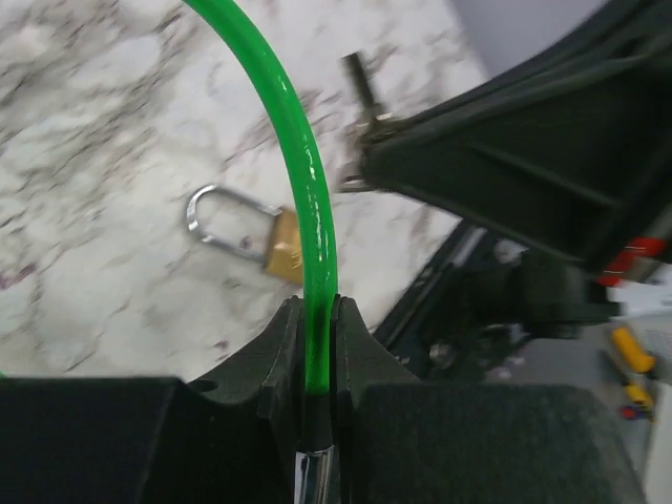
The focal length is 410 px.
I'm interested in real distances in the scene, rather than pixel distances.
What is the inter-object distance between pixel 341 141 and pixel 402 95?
11.9 cm

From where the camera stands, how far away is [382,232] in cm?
41.2

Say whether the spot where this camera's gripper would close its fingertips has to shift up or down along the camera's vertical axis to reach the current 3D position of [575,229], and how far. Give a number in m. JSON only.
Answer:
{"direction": "up", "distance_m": 0.028}

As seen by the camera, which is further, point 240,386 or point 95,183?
point 95,183

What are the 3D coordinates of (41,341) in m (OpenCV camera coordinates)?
(-0.171, 0.049, 0.233)

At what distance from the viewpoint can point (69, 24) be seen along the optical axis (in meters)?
0.266

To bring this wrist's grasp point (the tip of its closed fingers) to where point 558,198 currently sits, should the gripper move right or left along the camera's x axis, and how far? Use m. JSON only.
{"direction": "right", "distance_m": 0.079}

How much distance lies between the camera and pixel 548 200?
5.38 inches

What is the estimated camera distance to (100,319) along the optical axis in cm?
25.3

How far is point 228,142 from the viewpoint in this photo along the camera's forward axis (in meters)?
0.323

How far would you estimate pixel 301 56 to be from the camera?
1.251 ft

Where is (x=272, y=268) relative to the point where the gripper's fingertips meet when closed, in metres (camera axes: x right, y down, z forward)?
(-0.045, -0.010, 0.168)

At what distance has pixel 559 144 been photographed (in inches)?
4.97

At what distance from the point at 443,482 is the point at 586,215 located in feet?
0.433

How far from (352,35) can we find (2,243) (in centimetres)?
36.1

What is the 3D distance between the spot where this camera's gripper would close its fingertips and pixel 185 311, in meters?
0.170

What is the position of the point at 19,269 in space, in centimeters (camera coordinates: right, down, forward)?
(-18.3, 0.7, 23.2)

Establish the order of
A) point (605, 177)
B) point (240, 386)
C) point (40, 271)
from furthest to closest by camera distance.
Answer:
point (40, 271) → point (605, 177) → point (240, 386)

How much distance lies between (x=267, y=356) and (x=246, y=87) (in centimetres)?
30.5

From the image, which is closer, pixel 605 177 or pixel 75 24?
pixel 605 177

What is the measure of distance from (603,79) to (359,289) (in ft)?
0.939

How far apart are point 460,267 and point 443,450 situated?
458 mm

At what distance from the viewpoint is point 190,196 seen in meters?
0.297

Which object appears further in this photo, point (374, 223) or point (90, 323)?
point (374, 223)

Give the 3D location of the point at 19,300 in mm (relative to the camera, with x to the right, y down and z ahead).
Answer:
(-181, 25, 230)

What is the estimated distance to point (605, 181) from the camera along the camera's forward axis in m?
0.127

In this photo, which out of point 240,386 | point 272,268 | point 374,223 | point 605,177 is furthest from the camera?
point 374,223
